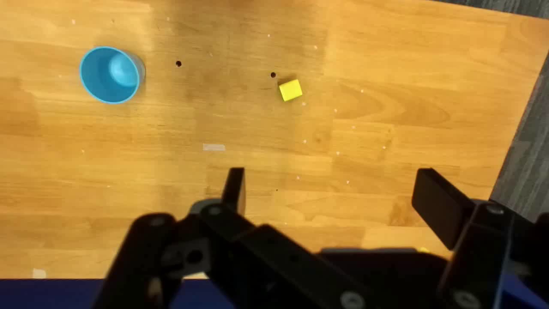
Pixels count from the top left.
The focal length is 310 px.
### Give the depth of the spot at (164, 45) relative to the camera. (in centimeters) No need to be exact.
51 cm

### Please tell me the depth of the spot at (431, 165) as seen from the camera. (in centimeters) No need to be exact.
66 cm

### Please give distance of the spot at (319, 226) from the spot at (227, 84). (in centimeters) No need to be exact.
36 cm

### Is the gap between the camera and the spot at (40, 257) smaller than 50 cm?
no

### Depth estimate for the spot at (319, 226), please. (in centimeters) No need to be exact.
69 cm

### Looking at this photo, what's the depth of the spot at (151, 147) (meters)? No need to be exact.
0.57 m

